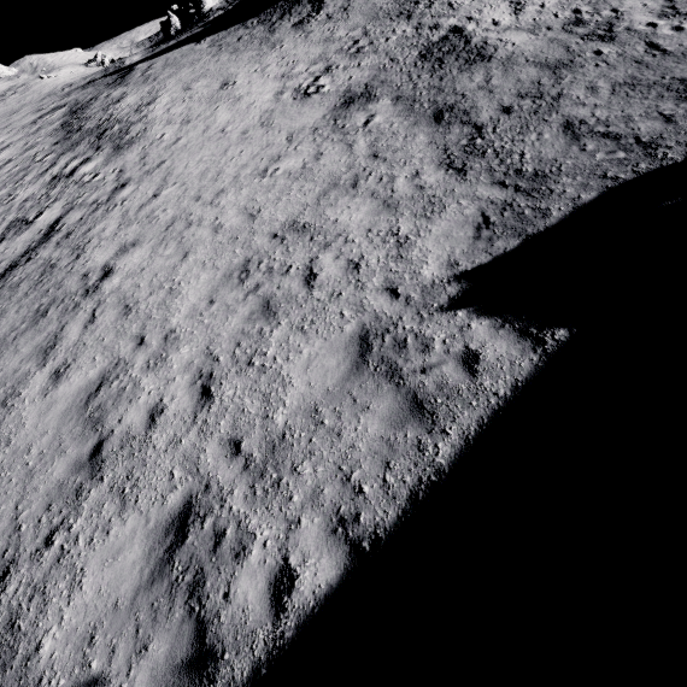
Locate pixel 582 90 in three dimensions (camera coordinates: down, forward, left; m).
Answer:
(-7.27, 10.64, -6.91)

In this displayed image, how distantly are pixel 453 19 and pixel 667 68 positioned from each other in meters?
11.0

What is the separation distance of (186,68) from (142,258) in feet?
62.9

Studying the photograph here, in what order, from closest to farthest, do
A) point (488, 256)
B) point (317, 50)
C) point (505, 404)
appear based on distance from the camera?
point (505, 404) < point (488, 256) < point (317, 50)

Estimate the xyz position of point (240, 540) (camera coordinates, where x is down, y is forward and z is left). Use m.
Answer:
(2.72, 5.50, 1.41)

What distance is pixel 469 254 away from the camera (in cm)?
789

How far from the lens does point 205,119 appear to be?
55.2 ft

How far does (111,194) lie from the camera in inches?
567

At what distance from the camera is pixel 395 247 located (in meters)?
8.64

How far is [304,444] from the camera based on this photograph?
20.3 feet

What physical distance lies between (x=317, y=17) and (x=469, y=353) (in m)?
25.8

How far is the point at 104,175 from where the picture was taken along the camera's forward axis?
15.7m

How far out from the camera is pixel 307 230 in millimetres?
9945

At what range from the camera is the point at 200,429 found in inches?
274

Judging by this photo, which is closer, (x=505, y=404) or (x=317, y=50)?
(x=505, y=404)

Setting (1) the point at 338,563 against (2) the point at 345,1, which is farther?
(2) the point at 345,1

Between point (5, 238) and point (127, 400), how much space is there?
11.5m

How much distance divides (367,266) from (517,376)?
4.08 meters

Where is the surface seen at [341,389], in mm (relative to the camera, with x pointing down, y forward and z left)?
(787, 6667, 15)

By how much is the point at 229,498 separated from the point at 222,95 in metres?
19.3

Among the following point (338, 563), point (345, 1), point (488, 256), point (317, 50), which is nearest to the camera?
point (338, 563)

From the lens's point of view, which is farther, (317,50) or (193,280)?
(317,50)

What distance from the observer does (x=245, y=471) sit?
622 cm
